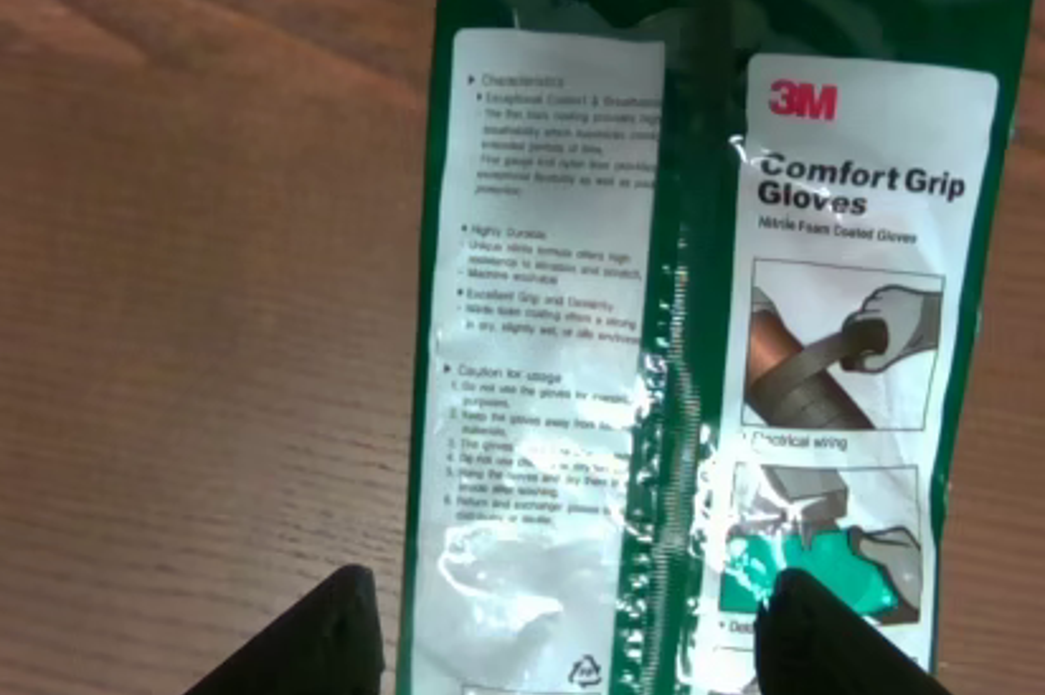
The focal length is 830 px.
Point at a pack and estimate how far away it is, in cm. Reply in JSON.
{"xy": [729, 39], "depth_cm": 18.7}
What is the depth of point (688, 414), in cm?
19.2
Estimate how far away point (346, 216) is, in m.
0.20
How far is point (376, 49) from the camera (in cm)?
20.1
